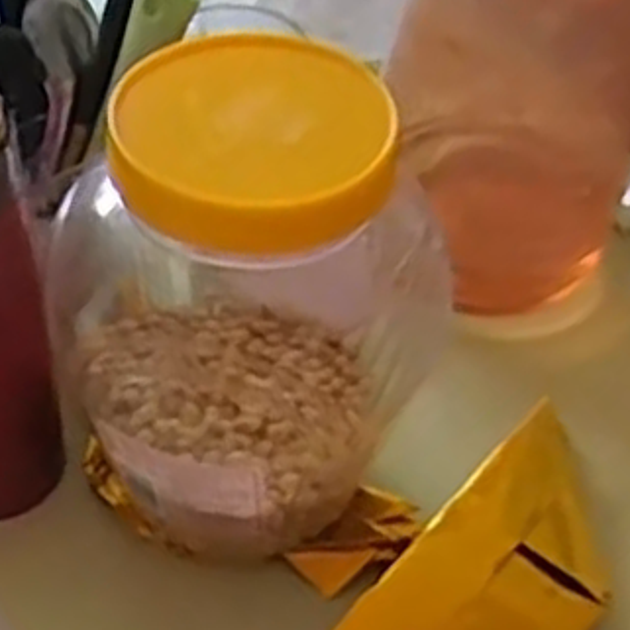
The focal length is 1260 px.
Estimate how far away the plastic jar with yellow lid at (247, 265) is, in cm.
49.2
